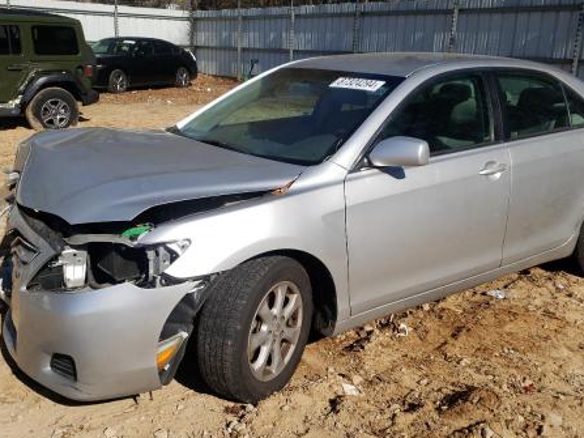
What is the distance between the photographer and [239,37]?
2235 cm

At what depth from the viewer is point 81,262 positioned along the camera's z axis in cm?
294

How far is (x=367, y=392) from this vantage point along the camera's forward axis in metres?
3.48

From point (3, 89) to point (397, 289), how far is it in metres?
9.02

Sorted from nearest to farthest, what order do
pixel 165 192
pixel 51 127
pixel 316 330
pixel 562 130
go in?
pixel 165 192 < pixel 316 330 < pixel 562 130 < pixel 51 127

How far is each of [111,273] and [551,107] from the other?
10.5ft

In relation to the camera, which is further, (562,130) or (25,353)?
(562,130)

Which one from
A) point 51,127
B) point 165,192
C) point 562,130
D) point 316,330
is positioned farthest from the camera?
point 51,127

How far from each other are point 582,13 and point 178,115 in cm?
795

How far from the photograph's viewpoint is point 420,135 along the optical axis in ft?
12.6

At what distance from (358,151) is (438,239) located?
0.73 meters

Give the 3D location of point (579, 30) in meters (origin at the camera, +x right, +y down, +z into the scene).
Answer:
(5.12, -3.35, 12.39)

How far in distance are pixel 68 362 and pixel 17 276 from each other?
52 cm

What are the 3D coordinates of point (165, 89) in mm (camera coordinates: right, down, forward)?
(-3631, -3702, 20023)

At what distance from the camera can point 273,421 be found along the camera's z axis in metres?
3.20

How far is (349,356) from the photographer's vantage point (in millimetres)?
3865

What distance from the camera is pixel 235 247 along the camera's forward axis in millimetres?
3019

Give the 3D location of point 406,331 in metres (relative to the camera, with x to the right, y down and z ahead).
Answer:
(0.70, 0.68, 4.18)

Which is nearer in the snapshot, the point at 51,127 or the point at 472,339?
the point at 472,339

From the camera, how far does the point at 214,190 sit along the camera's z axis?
3.12m

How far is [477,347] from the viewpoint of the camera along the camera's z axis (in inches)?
158

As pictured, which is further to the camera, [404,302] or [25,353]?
[404,302]

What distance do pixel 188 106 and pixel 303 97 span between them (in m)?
12.8
